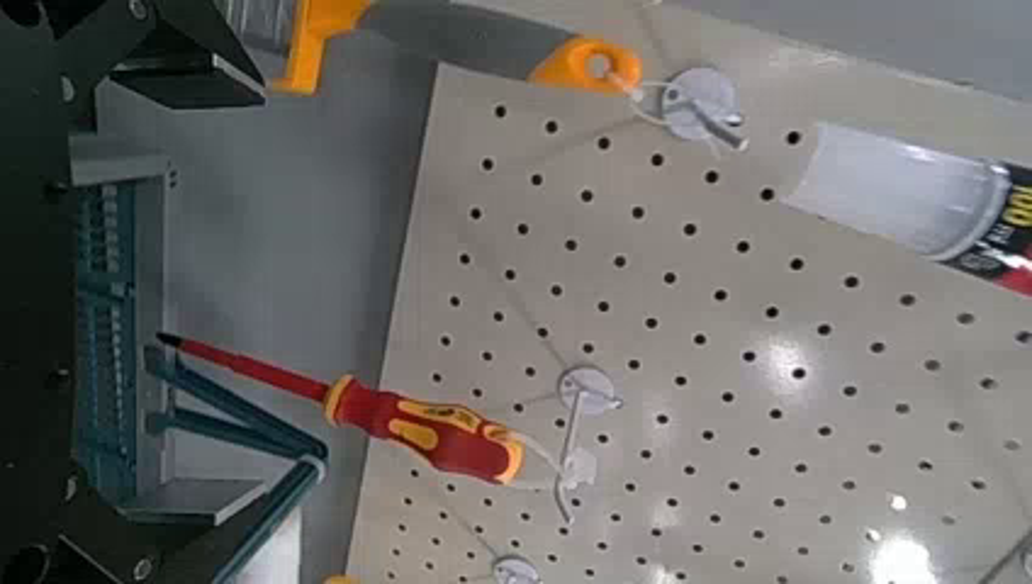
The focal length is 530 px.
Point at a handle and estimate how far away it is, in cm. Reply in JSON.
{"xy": [468, 446], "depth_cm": 24.9}
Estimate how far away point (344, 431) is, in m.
0.42
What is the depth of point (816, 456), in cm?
31.1
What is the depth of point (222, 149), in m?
0.35
